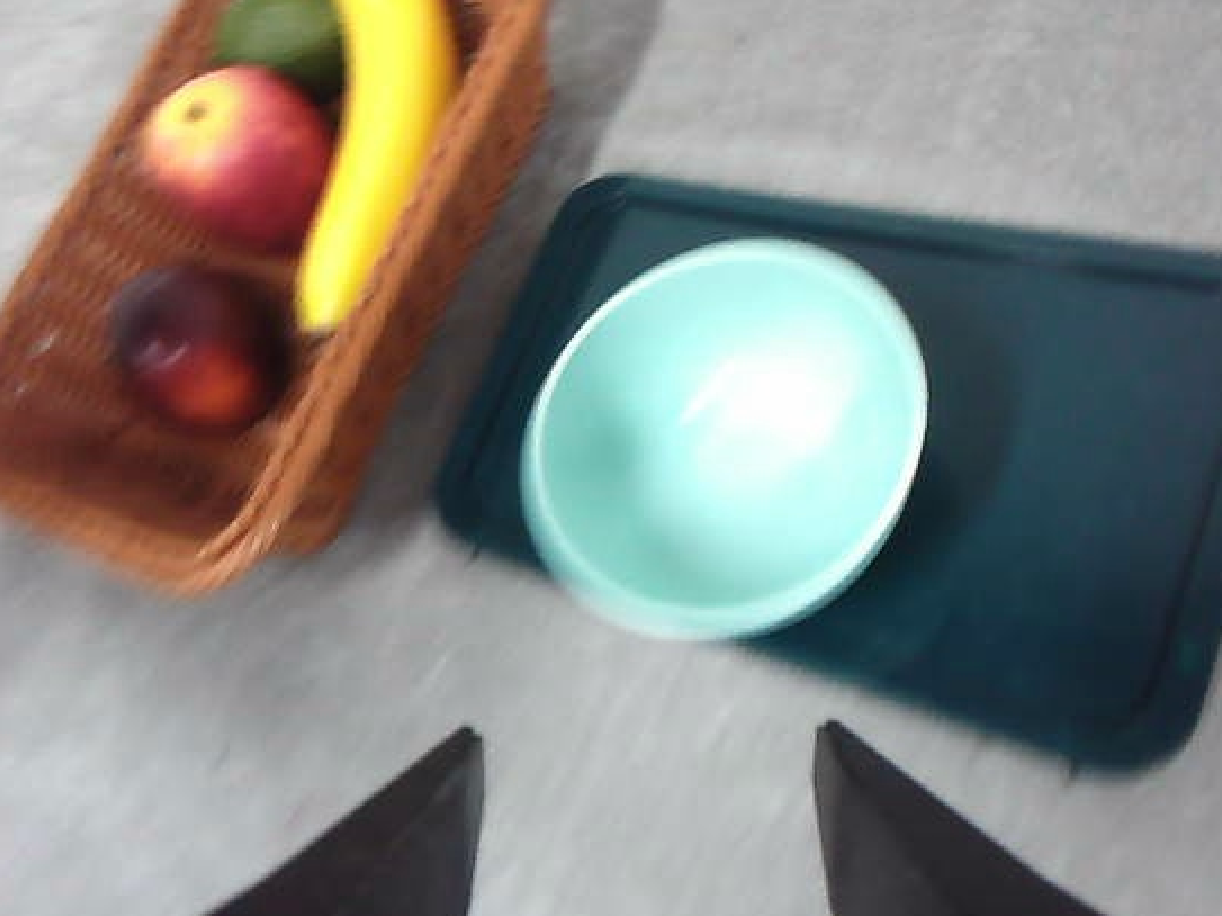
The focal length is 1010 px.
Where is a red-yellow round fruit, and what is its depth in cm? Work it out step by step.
Pixel: (235, 156)
Endpoints: (201, 226), (272, 73)
Size in pixels = sqrt((272 - 201)^2 + (226 - 73)^2) = 169 px
Real size: about 7.0 cm
Distance from the camera = focal length * real size / size in pixels = 1010 * 7.0 / 169 = 41.8 cm
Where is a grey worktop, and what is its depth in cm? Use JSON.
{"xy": [583, 833], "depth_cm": 33.3}
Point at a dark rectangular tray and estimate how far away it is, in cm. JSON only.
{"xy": [1121, 428], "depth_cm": 31.3}
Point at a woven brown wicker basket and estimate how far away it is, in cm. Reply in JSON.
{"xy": [64, 439], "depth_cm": 45.5}
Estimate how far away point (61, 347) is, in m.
0.46
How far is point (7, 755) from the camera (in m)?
0.43
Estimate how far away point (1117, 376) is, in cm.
31.9
